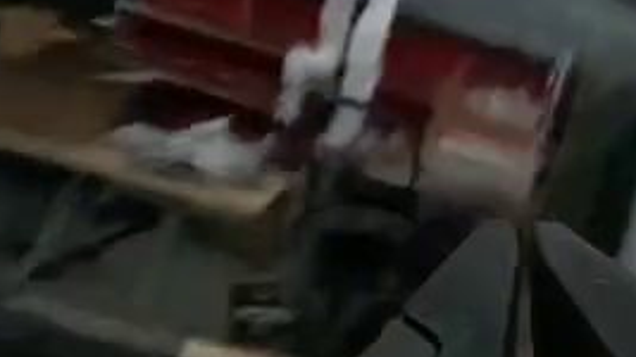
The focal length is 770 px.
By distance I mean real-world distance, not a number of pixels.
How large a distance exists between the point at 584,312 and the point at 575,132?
4688 mm

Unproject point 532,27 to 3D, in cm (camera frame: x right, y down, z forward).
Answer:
(129.6, -91.7, 450.3)

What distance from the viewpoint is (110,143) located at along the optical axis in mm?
2602

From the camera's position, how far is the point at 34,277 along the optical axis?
3.593 m

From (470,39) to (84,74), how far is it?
277.9 cm

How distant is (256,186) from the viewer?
8.277 ft

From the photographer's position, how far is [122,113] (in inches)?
101.46

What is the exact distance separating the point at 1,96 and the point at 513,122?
1841 millimetres

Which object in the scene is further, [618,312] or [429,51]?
[429,51]

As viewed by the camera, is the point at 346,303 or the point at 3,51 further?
the point at 3,51

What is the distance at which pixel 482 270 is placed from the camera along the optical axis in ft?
0.283

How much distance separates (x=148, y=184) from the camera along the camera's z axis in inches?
90.22

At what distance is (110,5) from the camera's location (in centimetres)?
484.6

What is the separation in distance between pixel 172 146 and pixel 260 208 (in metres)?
0.311

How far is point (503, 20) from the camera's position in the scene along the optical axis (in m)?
4.533

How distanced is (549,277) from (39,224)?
13.573ft

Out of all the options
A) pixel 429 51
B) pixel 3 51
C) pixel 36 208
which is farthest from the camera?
pixel 429 51

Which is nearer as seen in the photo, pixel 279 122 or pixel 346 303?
pixel 346 303

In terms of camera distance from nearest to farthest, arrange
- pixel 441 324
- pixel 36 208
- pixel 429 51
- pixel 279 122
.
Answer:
pixel 441 324 < pixel 279 122 < pixel 36 208 < pixel 429 51

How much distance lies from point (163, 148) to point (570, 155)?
9.557 feet

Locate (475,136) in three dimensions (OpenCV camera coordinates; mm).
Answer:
(616, -162, 2963)

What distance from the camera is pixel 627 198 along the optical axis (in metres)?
4.448

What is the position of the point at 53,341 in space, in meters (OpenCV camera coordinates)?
(-0.252, 0.158, 0.822)
